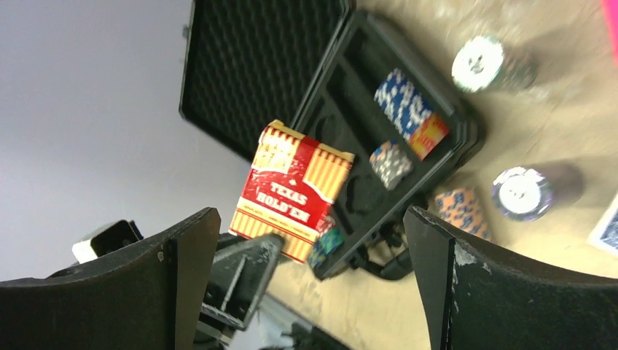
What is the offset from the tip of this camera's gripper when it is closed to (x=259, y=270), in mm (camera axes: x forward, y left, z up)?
(104, 43, -57)

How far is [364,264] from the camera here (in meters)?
0.412

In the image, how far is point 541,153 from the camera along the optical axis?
0.269 metres

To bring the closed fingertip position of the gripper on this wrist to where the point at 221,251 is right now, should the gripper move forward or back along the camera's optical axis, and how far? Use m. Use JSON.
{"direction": "forward", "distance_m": 0.108}

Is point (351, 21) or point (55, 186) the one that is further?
point (55, 186)

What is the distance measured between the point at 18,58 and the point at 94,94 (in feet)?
0.414

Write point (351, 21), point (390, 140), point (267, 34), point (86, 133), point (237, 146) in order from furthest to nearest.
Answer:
point (86, 133) → point (237, 146) → point (267, 34) → point (351, 21) → point (390, 140)

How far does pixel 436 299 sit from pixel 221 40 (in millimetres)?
488

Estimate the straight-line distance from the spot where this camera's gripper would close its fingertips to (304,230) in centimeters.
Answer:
9.3

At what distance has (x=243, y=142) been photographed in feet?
1.945

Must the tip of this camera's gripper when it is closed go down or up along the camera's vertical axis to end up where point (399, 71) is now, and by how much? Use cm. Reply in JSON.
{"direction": "up", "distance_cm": 12.5}

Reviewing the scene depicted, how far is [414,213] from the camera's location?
136 mm

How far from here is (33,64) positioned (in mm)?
598

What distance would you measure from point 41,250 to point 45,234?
0.031 metres

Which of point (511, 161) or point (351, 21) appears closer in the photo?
point (511, 161)

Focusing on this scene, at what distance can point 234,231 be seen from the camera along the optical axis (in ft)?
0.826

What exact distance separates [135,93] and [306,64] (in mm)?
450

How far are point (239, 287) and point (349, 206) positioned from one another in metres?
0.211

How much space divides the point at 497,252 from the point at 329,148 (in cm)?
15.0

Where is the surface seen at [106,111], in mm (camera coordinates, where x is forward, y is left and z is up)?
(660, 438, 144)

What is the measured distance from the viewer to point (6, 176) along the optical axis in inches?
22.72

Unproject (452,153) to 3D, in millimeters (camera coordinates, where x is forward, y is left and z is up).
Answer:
(282, -122, 24)

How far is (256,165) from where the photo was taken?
0.761 feet

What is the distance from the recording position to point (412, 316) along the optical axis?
0.409 meters

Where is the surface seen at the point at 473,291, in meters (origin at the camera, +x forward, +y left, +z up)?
(0.086, -0.043, -0.030)

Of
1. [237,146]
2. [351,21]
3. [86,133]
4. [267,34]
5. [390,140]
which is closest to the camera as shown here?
[390,140]

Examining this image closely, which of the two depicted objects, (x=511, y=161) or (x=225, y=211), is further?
(x=225, y=211)
